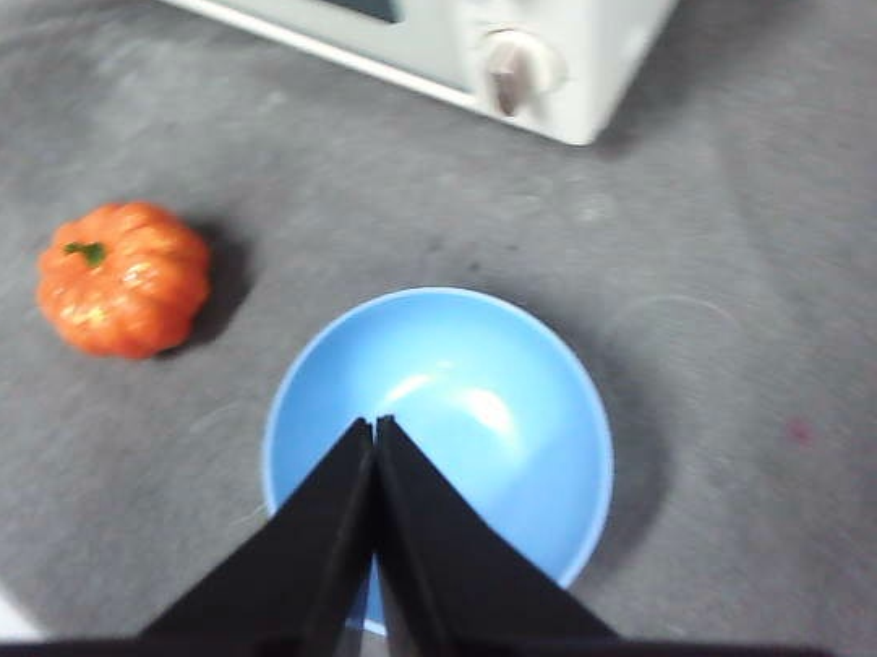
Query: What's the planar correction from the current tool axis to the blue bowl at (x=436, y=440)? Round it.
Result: right by 3cm; down by 13cm
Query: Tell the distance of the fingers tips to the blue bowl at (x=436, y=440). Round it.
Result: 22cm
